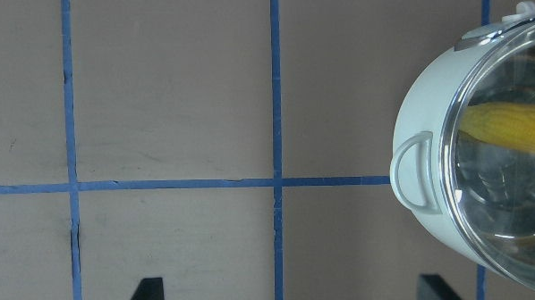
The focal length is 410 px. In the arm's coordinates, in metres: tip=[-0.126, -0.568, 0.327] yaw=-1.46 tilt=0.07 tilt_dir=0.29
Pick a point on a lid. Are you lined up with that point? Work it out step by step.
Lid: at (489, 142)
Where the gripper would land: (268, 175)
Error right in the image: about 0.215 m
Error up in the image: about 0.041 m
Image right, in the arm's axes = (cos(yaw), sin(yaw)) = (cos(-1.46), sin(-1.46)) = (0.111, -0.994)
Image up, in the arm's axes = (-sin(yaw), cos(yaw)) = (0.994, 0.111)
Move = error right * image right + error up * image up = 0.215 * (0.111, -0.994) + 0.041 * (0.994, 0.111) = (0.065, -0.209) m
New position = tip + move = (-0.126, -0.568) + (0.065, -0.209) = (-0.061, -0.777) m
Length of the move = sqrt(0.065^2 + (-0.209)^2) = 0.219 m
Lined up (within 0.02 m)? 0.219 >= 0.02, so no
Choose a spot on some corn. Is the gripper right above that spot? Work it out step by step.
Corn: at (507, 126)
Where the gripper would land: (268, 175)
Error right in the image: about 0.223 m
Error up in the image: about 0.057 m
Image right, in the arm's axes = (cos(yaw), sin(yaw)) = (cos(-1.46), sin(-1.46)) = (0.111, -0.994)
Image up, in the arm's axes = (-sin(yaw), cos(yaw)) = (0.994, 0.111)
Move = error right * image right + error up * image up = 0.223 * (0.111, -0.994) + 0.057 * (0.994, 0.111) = (0.081, -0.215) m
New position = tip + move = (-0.126, -0.568) + (0.081, -0.215) = (-0.045, -0.783) m
Length of the move = sqrt(0.081^2 + (-0.215)^2) = 0.230 m
Lined up (within 0.02 m)? 0.230 >= 0.02, so no
